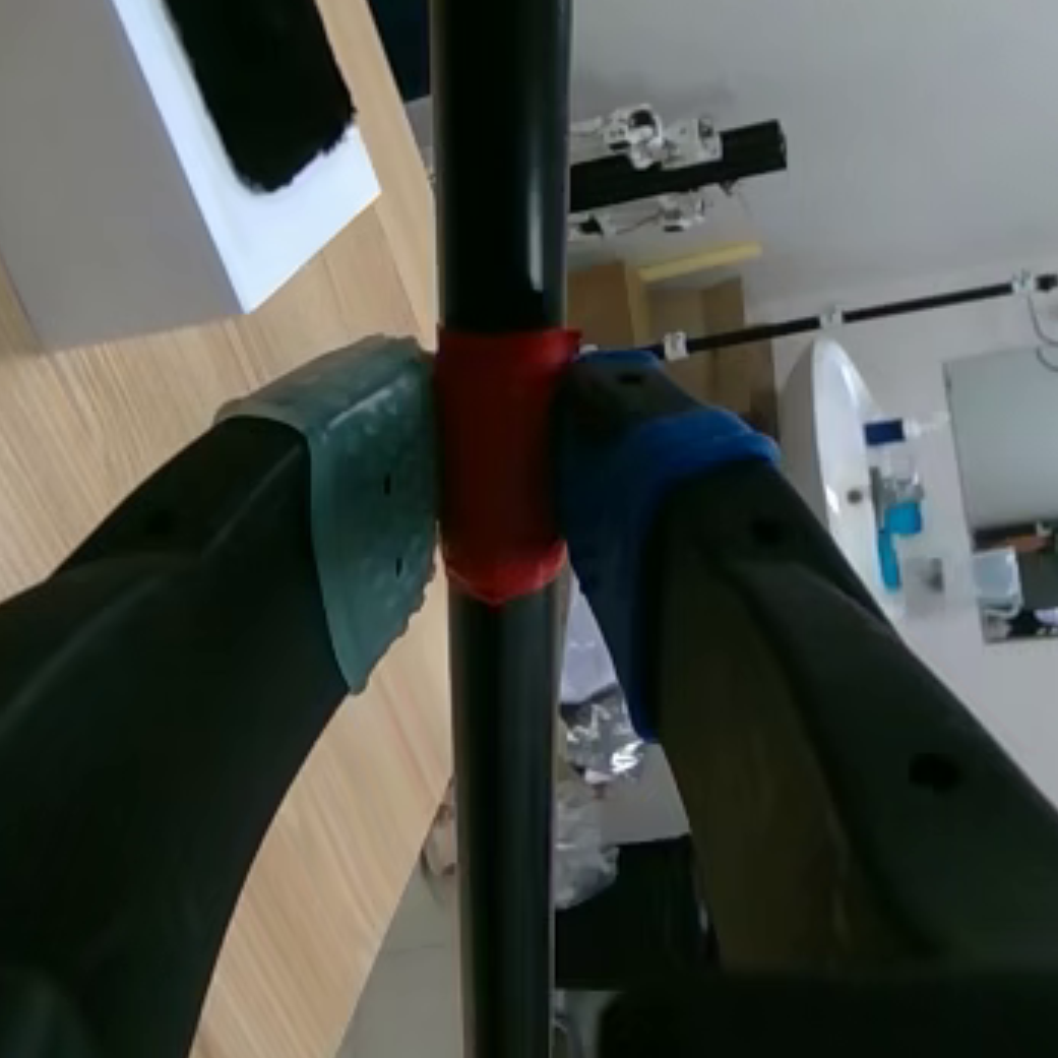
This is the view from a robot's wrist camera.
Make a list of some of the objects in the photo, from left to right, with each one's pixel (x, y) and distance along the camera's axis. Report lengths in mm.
- white plastic part: [684, 211], 2494 mm
- white sink: [824, 407], 2522 mm

